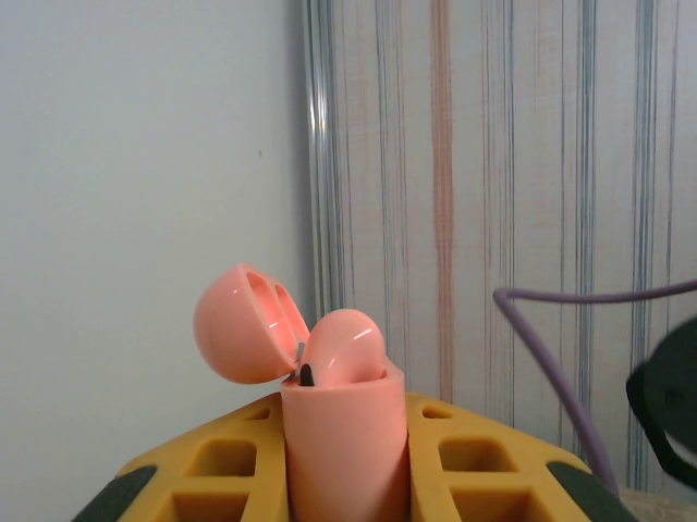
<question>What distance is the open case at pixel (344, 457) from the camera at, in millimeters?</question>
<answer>66</answer>
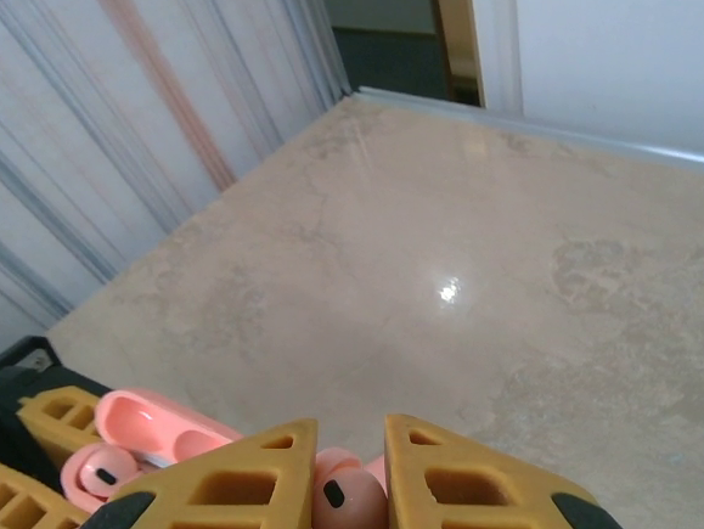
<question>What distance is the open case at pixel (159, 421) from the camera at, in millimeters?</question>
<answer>163</answer>
